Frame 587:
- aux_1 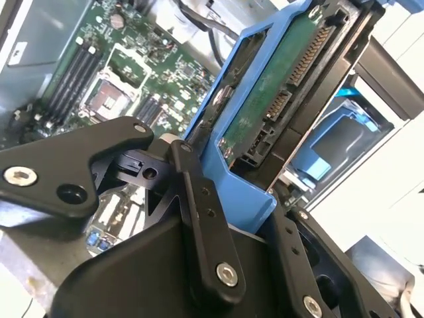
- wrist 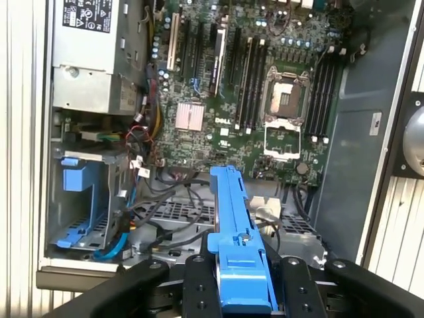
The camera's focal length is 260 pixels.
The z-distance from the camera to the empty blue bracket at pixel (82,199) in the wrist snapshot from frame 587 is 41.1 centimeters.
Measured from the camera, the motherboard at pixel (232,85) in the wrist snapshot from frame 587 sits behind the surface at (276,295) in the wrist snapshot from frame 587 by 34.2 centimeters.
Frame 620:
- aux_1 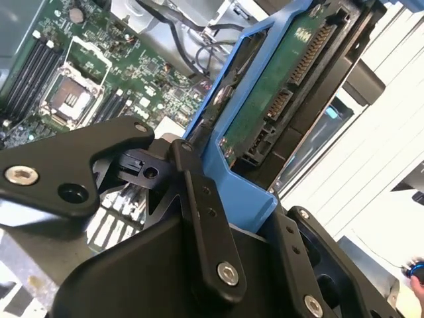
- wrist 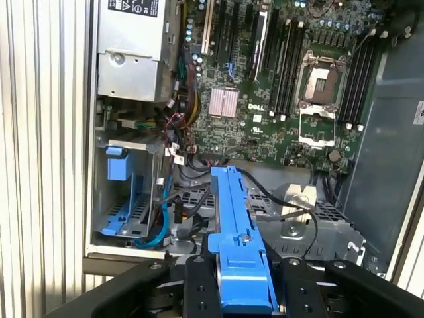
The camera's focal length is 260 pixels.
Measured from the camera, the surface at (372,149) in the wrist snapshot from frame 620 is 43.3 centimeters away.
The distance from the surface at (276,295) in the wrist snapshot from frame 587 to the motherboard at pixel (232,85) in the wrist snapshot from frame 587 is 38.8 centimeters.
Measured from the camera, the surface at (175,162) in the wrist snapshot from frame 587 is 46.4 centimeters away.
